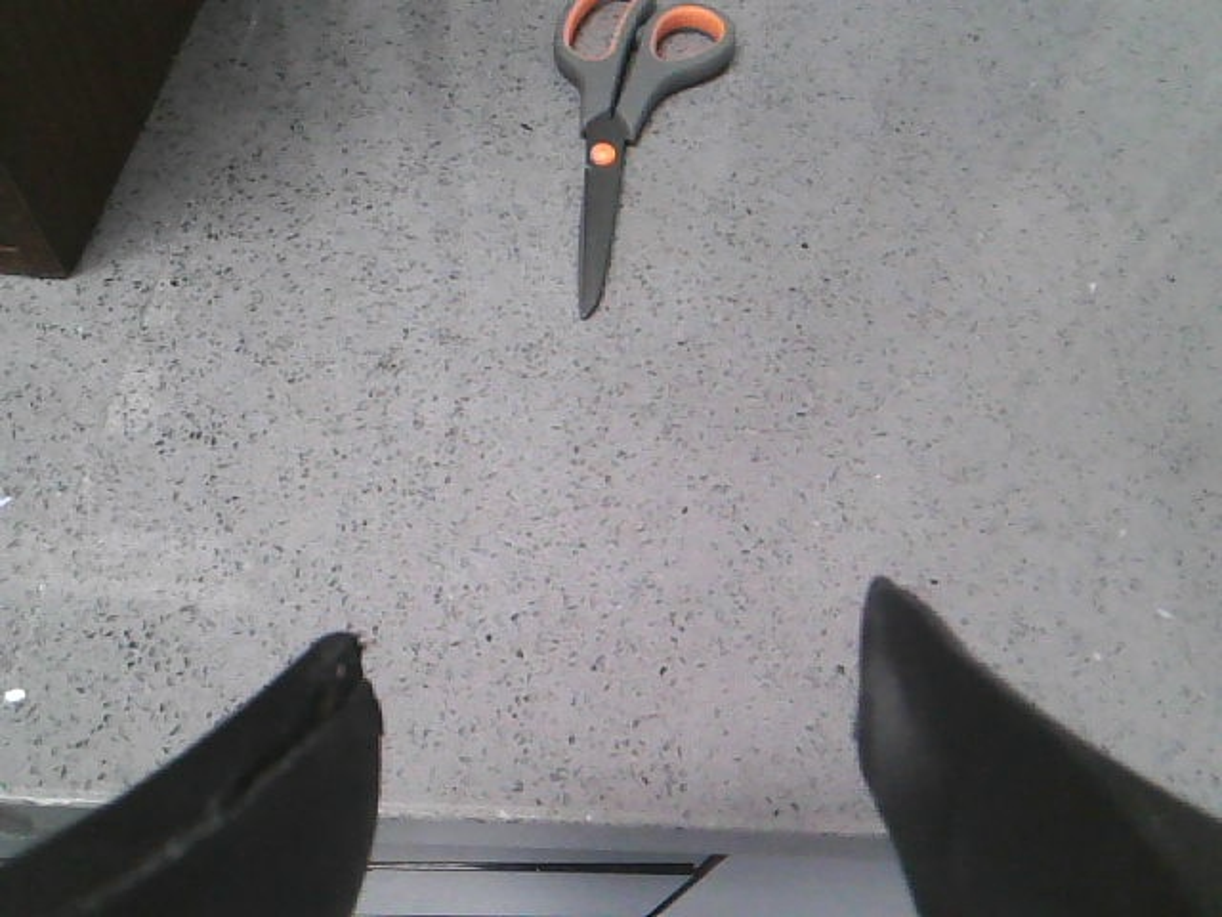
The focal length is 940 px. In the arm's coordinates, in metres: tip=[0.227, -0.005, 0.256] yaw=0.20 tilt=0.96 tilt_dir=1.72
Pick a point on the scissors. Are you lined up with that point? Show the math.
Scissors: pixel (621, 85)
Where the gripper would land if lowered vertically: (589, 896)
Offset right in the image ≈ 0.013 m
Offset up in the image ≈ 0.316 m
Image right, in the arm's axes = (cos(yaw), sin(yaw)) = (cos(0.20), sin(0.20)) = (0.980, 0.199)
Image up, in the arm's axes = (-sin(yaw), cos(yaw)) = (-0.199, 0.980)
Move = offset right * image right + offset up * image up = 0.013 * (0.980, 0.199) + 0.316 * (-0.199, 0.980) = (-0.050, 0.312) m
Target = tip + move = (0.227, -0.005) + (-0.050, 0.312) = (0.177, 0.307) m
Distance to move = sqrt((-0.050)^2 + 0.312^2) = 0.316 m
Lined up (within 0.02 m)? 0.316 >= 0.02, so no
